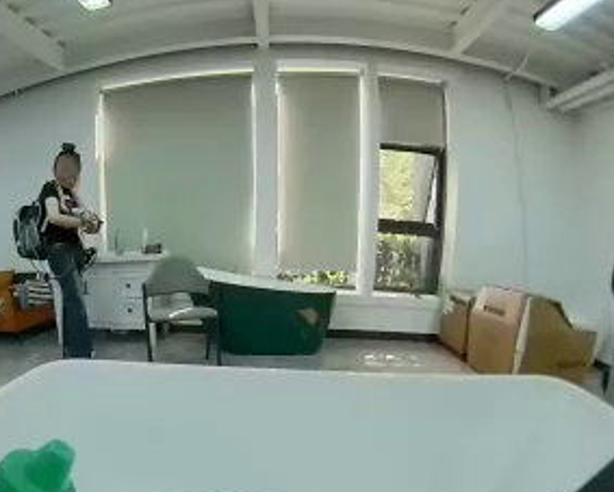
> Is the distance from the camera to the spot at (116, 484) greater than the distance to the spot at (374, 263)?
no
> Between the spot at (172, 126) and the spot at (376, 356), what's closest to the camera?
spot at (376, 356)
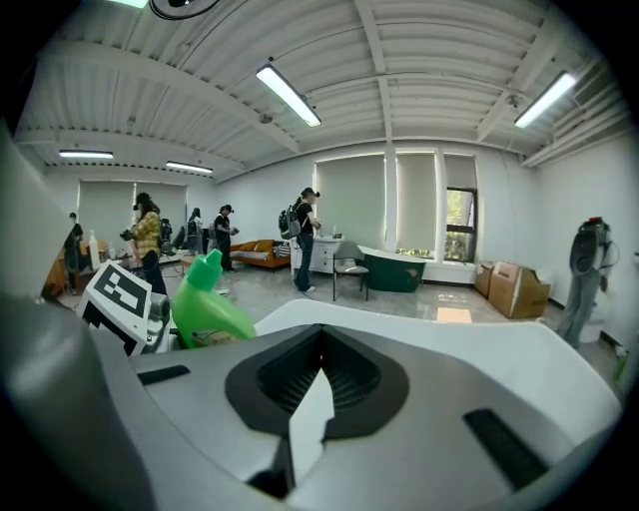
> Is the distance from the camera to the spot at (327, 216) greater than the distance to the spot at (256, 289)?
yes
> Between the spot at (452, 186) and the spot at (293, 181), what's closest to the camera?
spot at (452, 186)
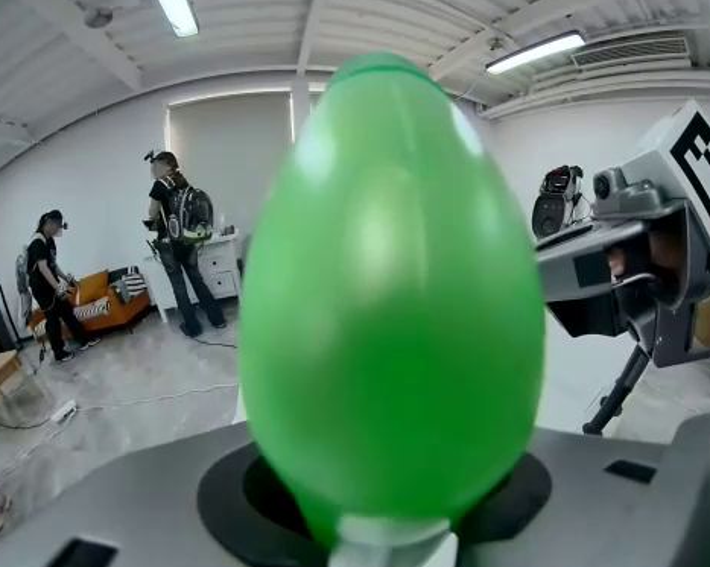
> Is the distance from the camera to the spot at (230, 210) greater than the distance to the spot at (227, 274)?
yes
